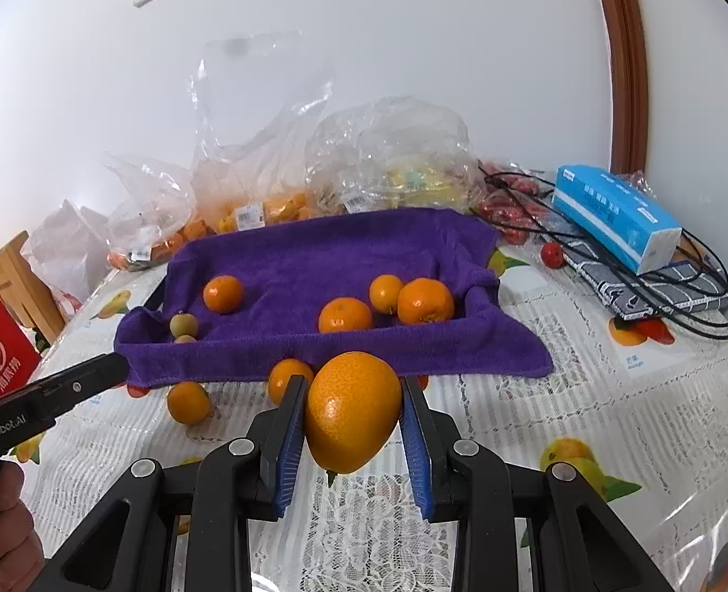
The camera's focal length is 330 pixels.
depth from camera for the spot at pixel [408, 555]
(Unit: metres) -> 0.130 metres.
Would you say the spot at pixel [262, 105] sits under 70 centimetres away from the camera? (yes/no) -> Yes.
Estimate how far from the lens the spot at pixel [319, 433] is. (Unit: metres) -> 0.096 metres.
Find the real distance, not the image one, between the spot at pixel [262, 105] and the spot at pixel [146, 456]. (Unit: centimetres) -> 40.4 centimetres.
